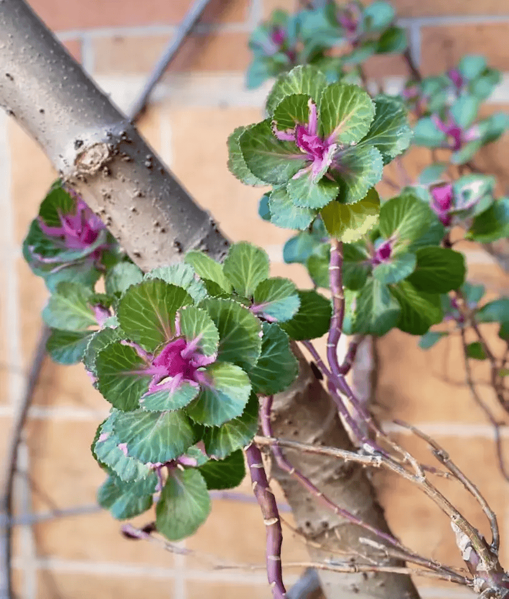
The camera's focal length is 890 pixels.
How much distance lies between the green leaf at (153, 435) and the purple plant center at (76, 227), point to point? Use a full sentence. Measured point to point, the green leaf at (153, 435) and the purple plant center at (76, 227) are 10.5 inches apart.
Range to the purple plant center at (76, 227)? Use a full sentence. Relative to the camera, the purple plant center at (76, 227) sits at a depth of 29.8 inches.
What's the range from the camera to the green leaf at (153, 435)? Use a full sentence. The green leaf at (153, 435) appears at a camera distance of 21.7 inches.
Could you estimate how far the orange brick at (184, 61) is from the camera? Use a full sentence. The distance between the lens and the orange brick at (184, 61) is 46.6 inches.
Measure how far pixel (137, 317) and the orange brick at (184, 61) are from each other. Use a full sentence. The segment joining pixel (137, 317) and the orange brick at (184, 61) has a length of 28.1 inches.
At what distance from the camera does pixel (137, 317) appear? Tell me briefly. The camera depth at pixel (137, 317) is 21.7 inches.
distance from pixel (433, 380) to pixel (2, 125)? Use a full sentence. The direct distance between pixel (433, 380) and pixel (2, 125) works out to 27.2 inches.
is the camera less than 16 inches away from pixel (319, 321)
Return a boolean. false
